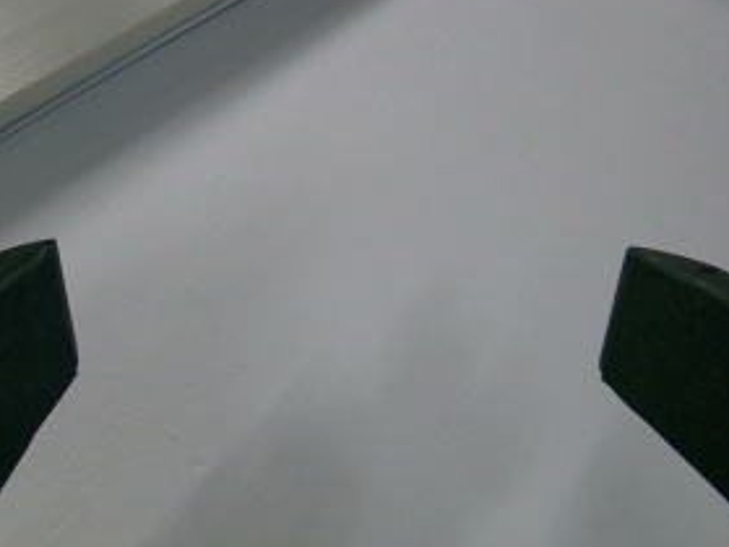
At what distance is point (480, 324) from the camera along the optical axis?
171mm

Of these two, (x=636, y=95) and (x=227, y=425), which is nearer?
(x=227, y=425)

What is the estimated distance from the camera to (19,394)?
0.072 meters

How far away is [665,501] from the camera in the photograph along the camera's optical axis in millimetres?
147

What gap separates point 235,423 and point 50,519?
0.050 metres

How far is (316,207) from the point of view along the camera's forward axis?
192 mm

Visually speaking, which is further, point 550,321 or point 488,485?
point 550,321

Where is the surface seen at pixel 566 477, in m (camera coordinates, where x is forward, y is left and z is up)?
(0.148, -0.050, -0.051)

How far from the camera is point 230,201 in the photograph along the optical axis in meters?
0.190

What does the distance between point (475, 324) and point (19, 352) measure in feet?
0.414

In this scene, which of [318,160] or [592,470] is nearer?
[592,470]

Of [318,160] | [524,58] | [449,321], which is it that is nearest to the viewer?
[449,321]

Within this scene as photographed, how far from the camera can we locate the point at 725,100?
0.784 feet

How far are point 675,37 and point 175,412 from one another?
0.849ft

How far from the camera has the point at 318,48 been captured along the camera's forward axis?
24.3cm

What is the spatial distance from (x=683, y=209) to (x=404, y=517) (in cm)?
14.2

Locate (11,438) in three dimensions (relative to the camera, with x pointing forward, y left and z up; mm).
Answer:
(70, 47, -22)

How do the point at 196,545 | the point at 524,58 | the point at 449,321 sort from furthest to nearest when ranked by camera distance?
the point at 524,58
the point at 449,321
the point at 196,545

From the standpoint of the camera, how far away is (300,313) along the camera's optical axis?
16.8 centimetres

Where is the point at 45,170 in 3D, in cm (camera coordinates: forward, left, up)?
(19.3, 11.6, 3.7)

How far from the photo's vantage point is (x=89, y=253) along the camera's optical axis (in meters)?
0.174

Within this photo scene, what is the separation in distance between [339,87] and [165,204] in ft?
0.287

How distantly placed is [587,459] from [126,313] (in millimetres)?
133
